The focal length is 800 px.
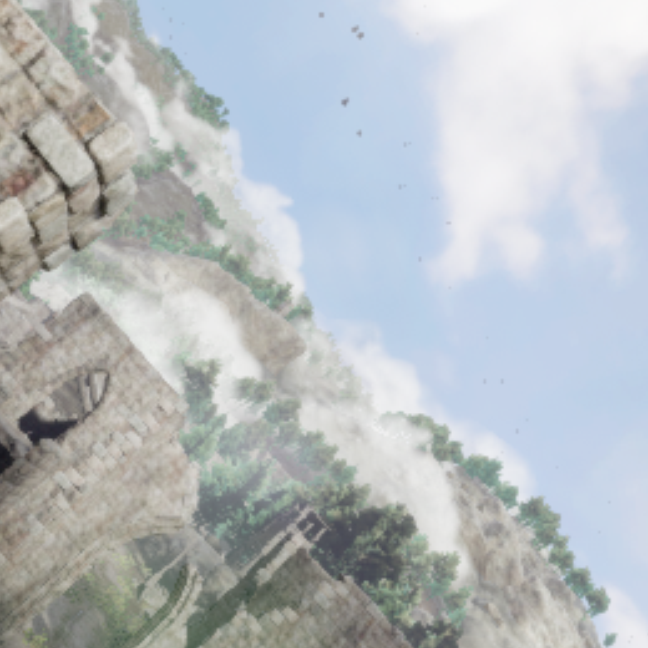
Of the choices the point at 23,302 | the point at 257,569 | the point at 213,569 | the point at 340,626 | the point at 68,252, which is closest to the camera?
the point at 68,252

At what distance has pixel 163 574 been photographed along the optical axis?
2529 inches

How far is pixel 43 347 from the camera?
3015 centimetres

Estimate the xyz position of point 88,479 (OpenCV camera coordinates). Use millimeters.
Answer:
(-8800, 5804, 29229)

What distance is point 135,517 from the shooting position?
29745 millimetres

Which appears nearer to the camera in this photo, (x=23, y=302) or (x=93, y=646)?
(x=93, y=646)

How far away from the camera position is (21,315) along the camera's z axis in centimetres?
6445

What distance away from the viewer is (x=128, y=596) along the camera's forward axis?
1963 inches

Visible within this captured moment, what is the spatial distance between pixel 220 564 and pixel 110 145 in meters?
61.2

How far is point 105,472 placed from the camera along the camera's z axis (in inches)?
1160

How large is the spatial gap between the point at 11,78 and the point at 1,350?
1435 inches

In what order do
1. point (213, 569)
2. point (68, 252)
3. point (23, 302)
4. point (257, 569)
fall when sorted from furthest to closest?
1. point (23, 302)
2. point (213, 569)
3. point (257, 569)
4. point (68, 252)

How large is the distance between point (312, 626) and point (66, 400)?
18.7m

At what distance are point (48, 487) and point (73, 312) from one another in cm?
666

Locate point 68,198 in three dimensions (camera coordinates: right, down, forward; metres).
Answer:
(-2.40, -1.16, 7.41)

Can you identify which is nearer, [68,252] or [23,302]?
[68,252]

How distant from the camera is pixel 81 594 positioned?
4124cm

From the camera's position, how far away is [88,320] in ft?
101

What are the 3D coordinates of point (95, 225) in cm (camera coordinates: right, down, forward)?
(-251, -106, 867)

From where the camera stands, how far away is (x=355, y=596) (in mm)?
30786

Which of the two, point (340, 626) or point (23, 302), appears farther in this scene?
point (23, 302)

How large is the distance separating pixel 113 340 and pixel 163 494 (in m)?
6.24

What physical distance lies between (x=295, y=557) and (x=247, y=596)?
3957 mm
